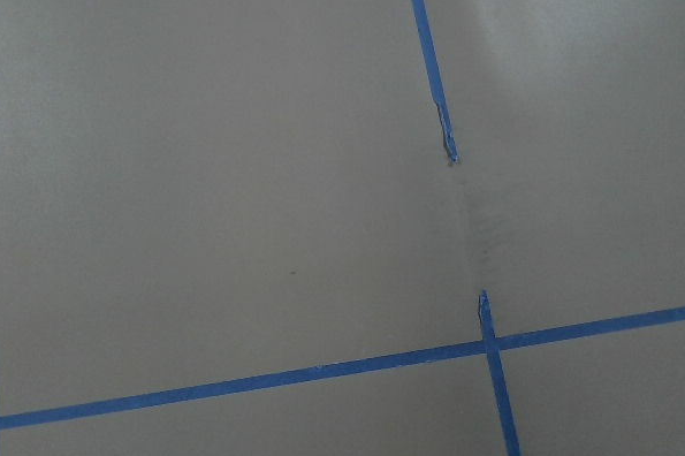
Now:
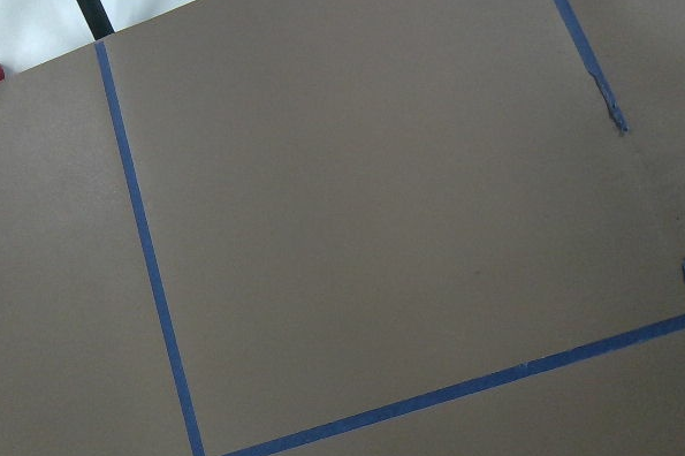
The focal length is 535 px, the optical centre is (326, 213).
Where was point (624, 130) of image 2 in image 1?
[453, 161]
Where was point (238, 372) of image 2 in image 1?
[45, 335]
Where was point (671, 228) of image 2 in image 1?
[477, 260]
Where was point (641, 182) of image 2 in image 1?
[459, 212]
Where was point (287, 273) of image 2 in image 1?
[112, 245]
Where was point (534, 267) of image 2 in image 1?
[346, 276]
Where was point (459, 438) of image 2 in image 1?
[244, 429]
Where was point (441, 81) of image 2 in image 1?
[297, 82]
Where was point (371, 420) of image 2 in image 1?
[163, 401]
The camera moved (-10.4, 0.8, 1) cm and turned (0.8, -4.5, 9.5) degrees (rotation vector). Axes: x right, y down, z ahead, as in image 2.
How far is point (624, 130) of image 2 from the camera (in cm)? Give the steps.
Same point in image 1: (453, 161)
Lens distortion: small
With the camera's turn undone = (453, 161) rotated by (-0.8, 4.5, -9.5) degrees = (488, 143)
Shift in x = 488 − 624 = -136 px
Pixels from centre = 488 − 326 = 162 px
Depth = (focal length × move right − pixels from centre × move ahead) ÷ shift = (535 × (-10.4) − 162 × 1) ÷ (-136) = (-5564 − 162) ÷ (-136) = -5726 ÷ (-136) = 42.1 cm
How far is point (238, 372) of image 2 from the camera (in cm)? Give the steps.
Same point in image 1: (45, 335)
Lens distortion: small
With the camera's turn undone = (45, 335) rotated by (-0.8, 4.5, -9.5) degrees = (119, 378)
Shift in x = 119 − 238 = -119 px
Pixels from centre = 119 − 326 = -207 px
Depth = (focal length × move right − pixels from centre × move ahead) ÷ shift = (535 × (-10.4) − (-207) × 1) ÷ (-119) = (-5564 − (-207)) ÷ (-119) = -5357 ÷ (-119) = 45.0 cm
